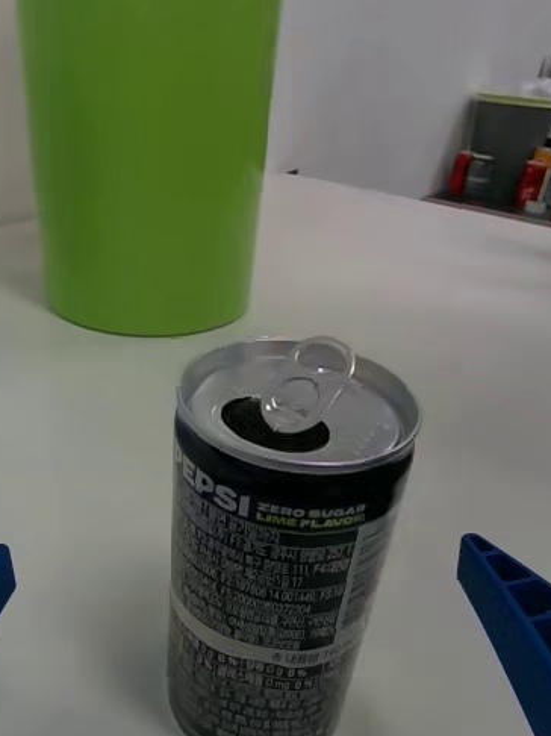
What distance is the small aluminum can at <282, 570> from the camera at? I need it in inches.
Maybe 4.7 inches.

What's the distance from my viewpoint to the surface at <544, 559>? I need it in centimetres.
23.6 centimetres from the camera.

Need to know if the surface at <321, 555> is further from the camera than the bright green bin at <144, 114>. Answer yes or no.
No

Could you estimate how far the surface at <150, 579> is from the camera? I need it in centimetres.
Roughly 20.6 centimetres.

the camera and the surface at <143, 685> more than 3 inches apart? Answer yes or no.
Yes

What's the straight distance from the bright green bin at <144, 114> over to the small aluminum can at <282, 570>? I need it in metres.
The distance is about 0.281 metres.

